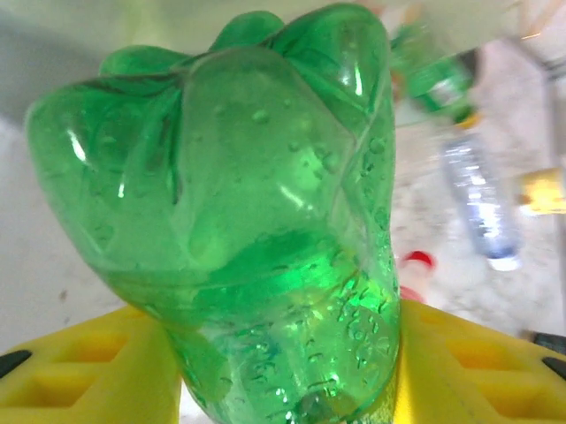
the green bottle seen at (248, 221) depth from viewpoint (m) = 0.06
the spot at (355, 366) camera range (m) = 0.07
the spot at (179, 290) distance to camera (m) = 0.06
